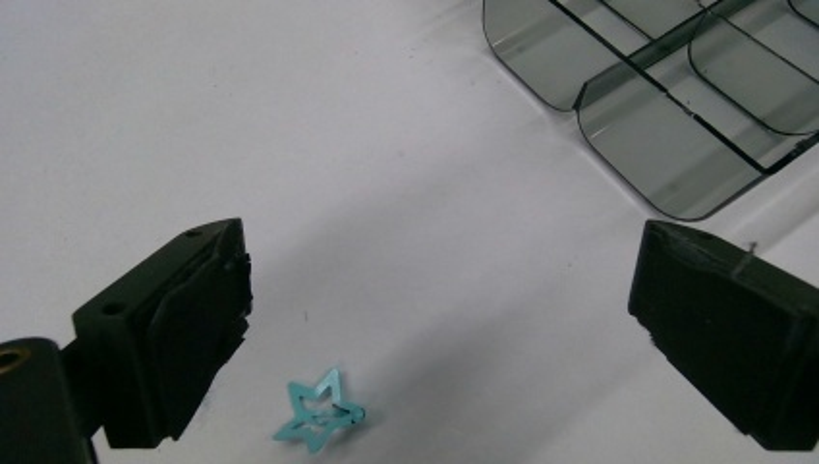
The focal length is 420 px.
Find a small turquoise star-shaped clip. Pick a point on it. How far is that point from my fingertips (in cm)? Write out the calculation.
Where the fingertips would meet: at (447, 256), depth ≈ 11.2 cm
Small turquoise star-shaped clip: at (313, 424), depth ≈ 13.7 cm
Forward = object depth - fingertip depth = 13.7 - 11.2 = 2.5 cm
Right of the fingertips ≈ -4.2 cm
Down from the fingertips ≈ 5.7 cm
Straight-line distance = √(forward² + right² + down²) = √(2.5² + (-4.2)² + 5.7²) = 7.5 cm
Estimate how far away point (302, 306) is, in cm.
15.4
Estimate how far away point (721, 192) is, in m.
0.156
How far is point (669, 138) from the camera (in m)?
0.166
